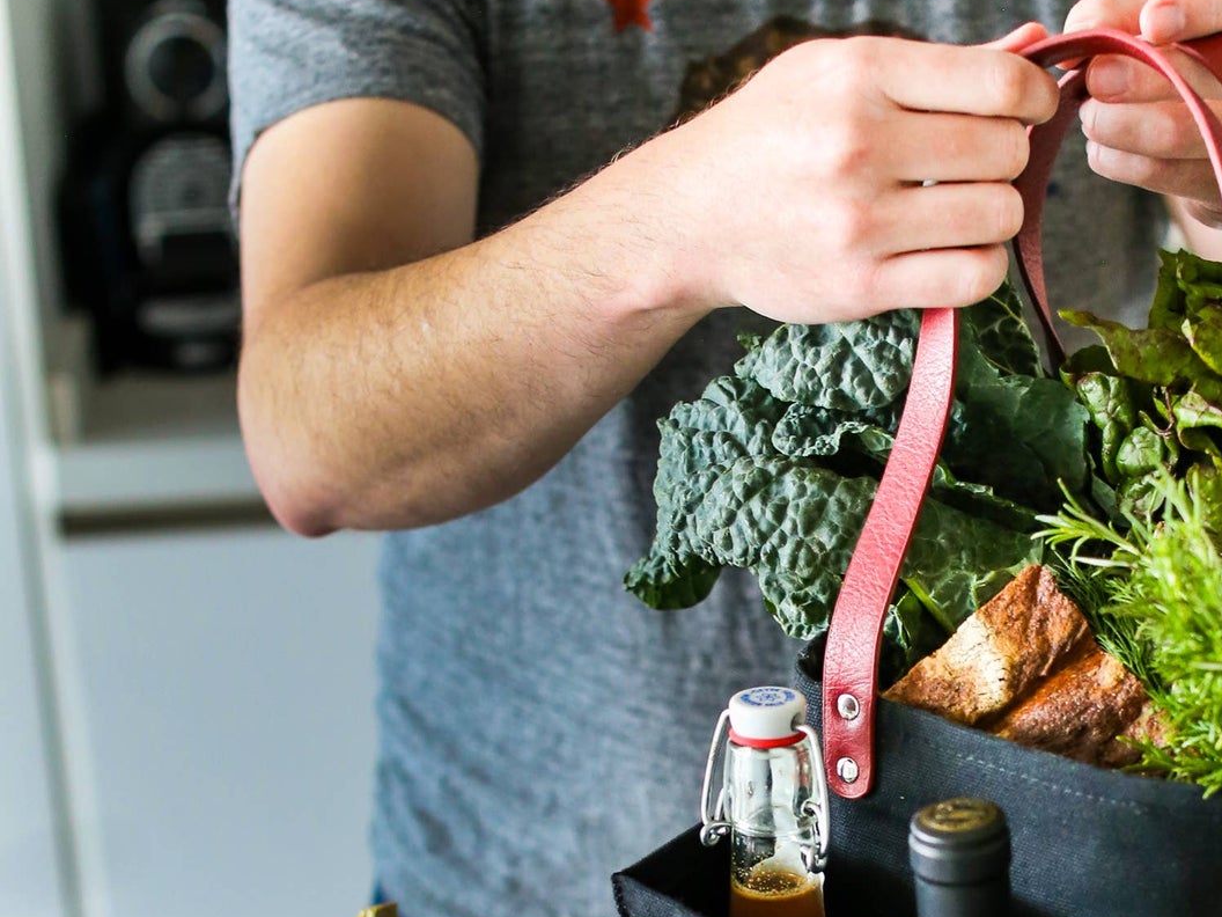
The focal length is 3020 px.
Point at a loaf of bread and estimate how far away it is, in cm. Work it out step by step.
Position in the image: (1036, 679)
Endpoints: (946, 645), (1160, 725)
Apparent span = √((1160 − 946)² + (725 − 645)²) = 228 px
Actual span ≈ 9.6 cm
Depth = focal length × actual span ÷ apparent span = 3020 × 9.6 ÷ 228 = 127.2 cm
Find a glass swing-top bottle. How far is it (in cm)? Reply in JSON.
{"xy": [770, 818], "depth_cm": 128.8}
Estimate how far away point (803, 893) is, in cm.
129.5
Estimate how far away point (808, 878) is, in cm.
129.9
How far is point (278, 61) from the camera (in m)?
1.867
